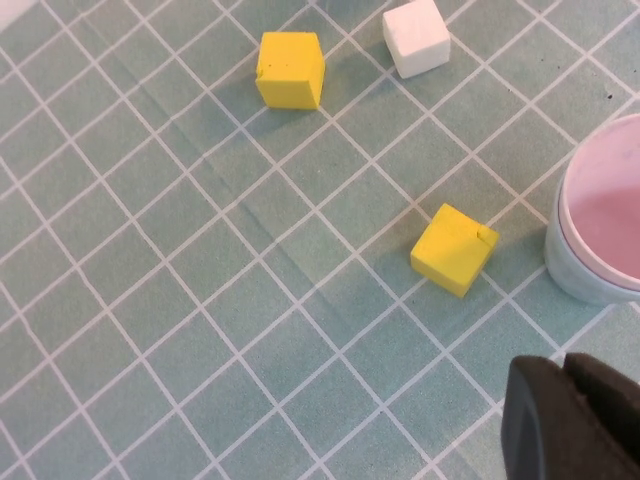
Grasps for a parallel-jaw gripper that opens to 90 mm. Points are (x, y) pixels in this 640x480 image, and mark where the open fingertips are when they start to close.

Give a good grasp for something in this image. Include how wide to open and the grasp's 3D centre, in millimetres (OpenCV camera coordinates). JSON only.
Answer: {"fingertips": [[254, 78], [338, 81]], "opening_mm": 59, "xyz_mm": [-18, -111, 406]}

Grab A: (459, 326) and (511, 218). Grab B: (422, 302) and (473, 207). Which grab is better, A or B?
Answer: B

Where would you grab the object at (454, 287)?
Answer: [[422, 307], [476, 203]]

